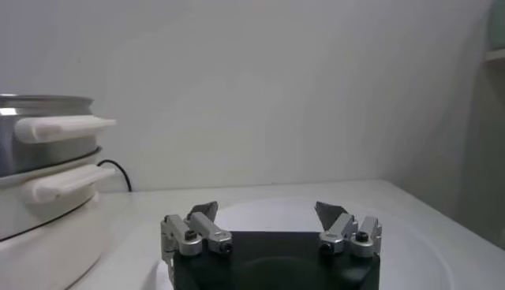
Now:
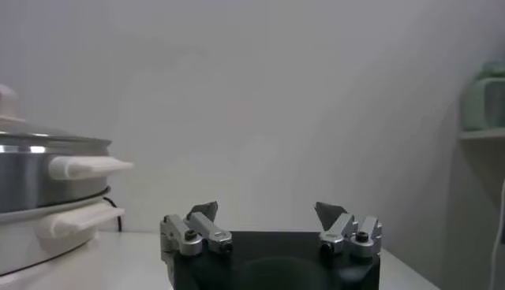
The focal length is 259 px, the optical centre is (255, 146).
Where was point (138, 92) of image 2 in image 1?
[123, 46]
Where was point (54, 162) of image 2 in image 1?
[19, 124]
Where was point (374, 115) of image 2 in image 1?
[385, 44]
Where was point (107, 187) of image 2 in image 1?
[98, 148]
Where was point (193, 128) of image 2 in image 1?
[187, 80]
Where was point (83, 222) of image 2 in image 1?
[66, 186]
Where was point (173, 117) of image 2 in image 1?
[165, 70]
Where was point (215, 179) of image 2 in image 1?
[217, 131]
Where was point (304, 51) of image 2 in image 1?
out of view
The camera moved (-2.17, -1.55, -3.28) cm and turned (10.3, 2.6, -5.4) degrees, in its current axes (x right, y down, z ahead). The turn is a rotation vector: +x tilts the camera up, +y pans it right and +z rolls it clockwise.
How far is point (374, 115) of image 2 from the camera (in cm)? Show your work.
Match in image 1: (385, 44)
Lens distortion: small
Without the rotation = (385, 44) rotated by (-10.3, -2.6, 5.4) degrees = (371, 107)
Parallax in y = 107 - 115 = -8 px, too small to triangulate
Estimated depth: about 64.8 cm
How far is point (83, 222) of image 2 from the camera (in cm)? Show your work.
Match in image 1: (66, 186)
Lens distortion: small
Without the rotation = (66, 186) rotated by (-10.3, -2.6, 5.4) degrees = (34, 218)
Parallax in x = 34 - 83 = -49 px
Pixels from centre = 34 - 255 = -221 px
Depth = (focal length * move right - pixels from centre * move ahead) / parallax = (259 * (-2.17) - (-221) * (-3.28)) / (-49) = (-562.03 - 724.88) / (-49) = -1286.91 / (-49) = 26.3 cm
